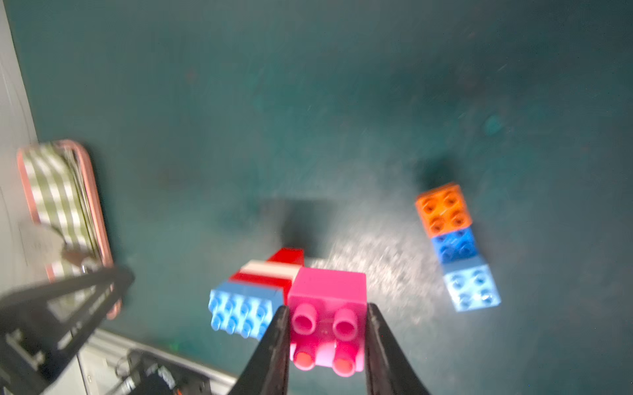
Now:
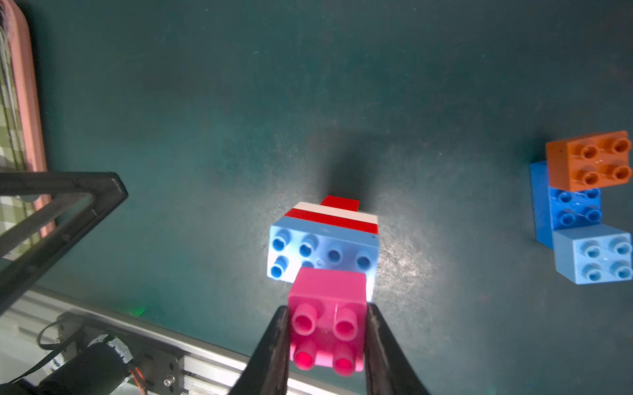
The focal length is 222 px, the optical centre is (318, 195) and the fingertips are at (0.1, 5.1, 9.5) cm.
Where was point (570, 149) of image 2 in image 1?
[420, 204]
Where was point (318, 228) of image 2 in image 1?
[246, 289]
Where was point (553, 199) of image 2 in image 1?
[432, 240]
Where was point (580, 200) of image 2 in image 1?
[452, 238]
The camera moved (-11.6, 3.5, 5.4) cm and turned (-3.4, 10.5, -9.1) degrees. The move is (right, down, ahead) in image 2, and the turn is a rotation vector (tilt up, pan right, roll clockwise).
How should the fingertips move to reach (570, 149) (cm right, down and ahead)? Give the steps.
Match in image 1: (420, 204)
Lens distortion: small
Without the rotation = (420, 204) rotated by (3.4, -10.5, 9.1) degrees = (373, 203)
Shift in x = 373 − 570 = -197 px
Pixels from centre = 373 − 318 = 55 px
Depth = (focal length × move right − pixels from centre × move ahead) ÷ shift = (222 × (-11.6) − 55 × 5.4) ÷ (-197) = (-2575.2 − 297) ÷ (-197) = -2872.2 ÷ (-197) = 14.6 cm
Right of the camera ≈ 16.6 cm
Down from the camera ≈ -2.8 cm
Offset = (right, down, depth) − fingertips = (16.6, -2.8, 14.6) − (0.1, 5.1, 9.5) = (16.5, -7.9, 5.1) cm
Is that point where the fingertips would close? no
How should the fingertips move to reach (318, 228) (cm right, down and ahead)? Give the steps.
Match in image 1: (246, 289)
Lens distortion: small
Without the rotation = (246, 289) rotated by (3.4, -10.5, 9.1) degrees = (186, 265)
Shift in x = 186 − 318 = -132 px
Pixels from centre = 186 − 318 = -132 px
Depth = (focal length × move right − pixels from centre × move ahead) ÷ shift = (222 × (-11.6) − (-132) × 5.4) ÷ (-132) = (-2575.2 − (-712.8)) ÷ (-132) = -1862.4 ÷ (-132) = 14.1 cm
Right of the camera = (x − centre x) × depth ÷ focal length = (318 − 318) × 14.1 ÷ 222 = 0.0 cm
Down from the camera = (y − centre y) × depth ÷ focal length = (228 − 195) × 14.1 ÷ 222 = 2.1 cm
Offset = (right, down, depth) − fingertips = (0.0, 2.1, 14.1) − (0.1, 5.1, 9.5) = (-0.1, -3.0, 4.6) cm
Is that point where the fingertips would close? no
